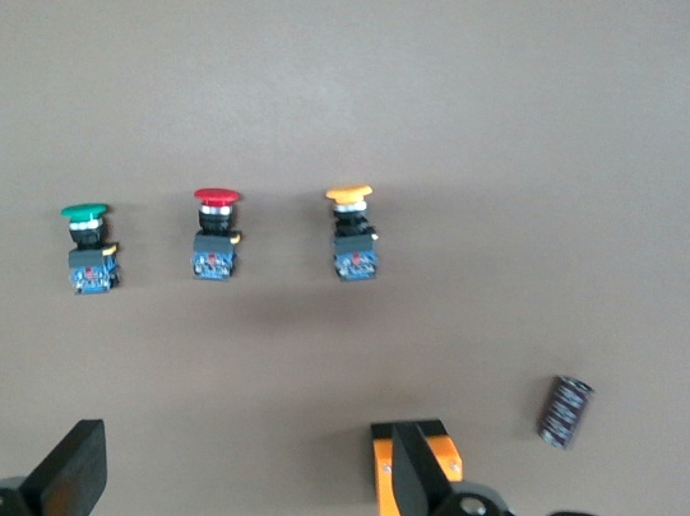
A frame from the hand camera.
**Question:** With respect to the gripper, is the small dark cylinder located at [568, 400] located on the left or on the right? Reply in plain English.
**Answer:** Right, as far as I can tell.

